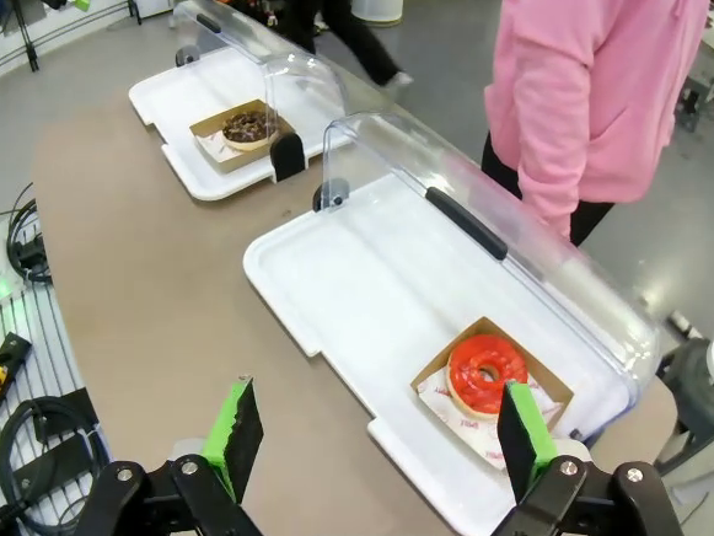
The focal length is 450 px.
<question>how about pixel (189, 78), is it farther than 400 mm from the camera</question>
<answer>yep</answer>
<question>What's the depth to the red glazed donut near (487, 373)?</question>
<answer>47.3 cm</answer>
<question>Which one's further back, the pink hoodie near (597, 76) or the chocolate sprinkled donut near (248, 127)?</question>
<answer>the chocolate sprinkled donut</answer>
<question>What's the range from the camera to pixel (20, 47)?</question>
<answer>265.0 cm</answer>
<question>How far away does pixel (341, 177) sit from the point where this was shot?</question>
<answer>57.7 cm</answer>
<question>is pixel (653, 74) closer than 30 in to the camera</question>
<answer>yep</answer>
